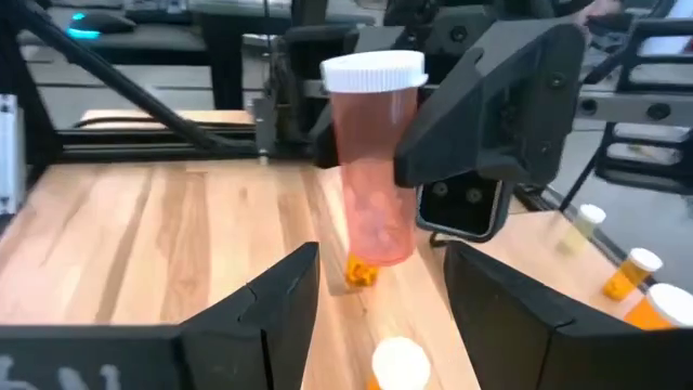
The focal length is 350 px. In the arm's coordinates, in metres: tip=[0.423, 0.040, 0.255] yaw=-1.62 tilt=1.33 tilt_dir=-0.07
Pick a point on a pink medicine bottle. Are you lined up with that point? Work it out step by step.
Pink medicine bottle: pixel (377, 163)
Going straight down, the gripper lands at: (385, 256)
Error right in the picture ≈ -0.006 m
Error up in the picture ≈ 0.005 m
Picture right, in the arm's axes = (cos(yaw), sin(yaw)) = (cos(-1.62), sin(-1.62)) = (-0.049, -0.999)
Picture up, in the arm's axes = (-sin(yaw), cos(yaw)) = (0.999, -0.049)
Move = error right · picture right + error up · picture up = -0.006 · (-0.049, -0.999) + 0.005 · (0.999, -0.049) = (0.005, 0.006) m
New position = tip + move = (0.423, 0.040) + (0.005, 0.006) = (0.428, 0.046) m
Length of the move = √(0.005² + 0.006²) = 0.008 m
Lined up (within 0.02 m)? 0.008 < 0.02, so yes
